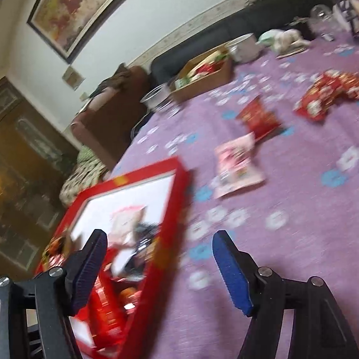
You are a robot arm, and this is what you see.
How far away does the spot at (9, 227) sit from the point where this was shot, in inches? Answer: Maybe 78 in.
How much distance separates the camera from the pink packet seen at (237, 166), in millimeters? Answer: Somewhere near 203 mm.
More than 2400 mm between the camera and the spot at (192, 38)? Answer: no
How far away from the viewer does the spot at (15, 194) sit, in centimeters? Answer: 217 cm or so.
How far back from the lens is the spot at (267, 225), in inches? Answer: Somewhere near 6 in.
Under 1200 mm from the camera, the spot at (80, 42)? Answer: no
